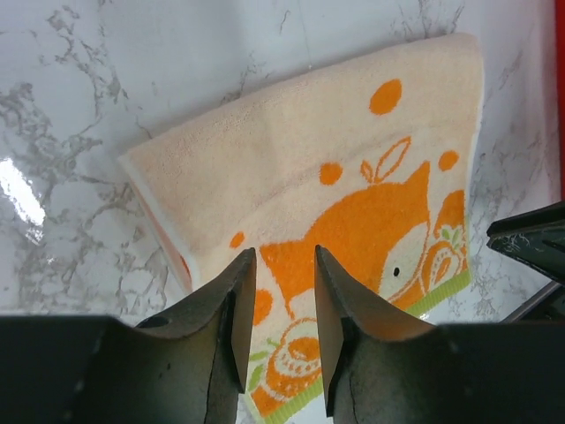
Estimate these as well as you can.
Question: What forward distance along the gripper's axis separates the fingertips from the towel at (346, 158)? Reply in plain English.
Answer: For the fingertips to be even with the towel, the arm must advance 95 mm.

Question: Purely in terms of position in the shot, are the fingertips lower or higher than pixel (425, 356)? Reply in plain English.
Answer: In the shot, the fingertips appear higher than pixel (425, 356).

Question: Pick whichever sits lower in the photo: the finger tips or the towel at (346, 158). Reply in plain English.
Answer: The finger tips are lower in the photo.

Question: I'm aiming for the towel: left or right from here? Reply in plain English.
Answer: For alignment with the towel, the direction of travel is right.

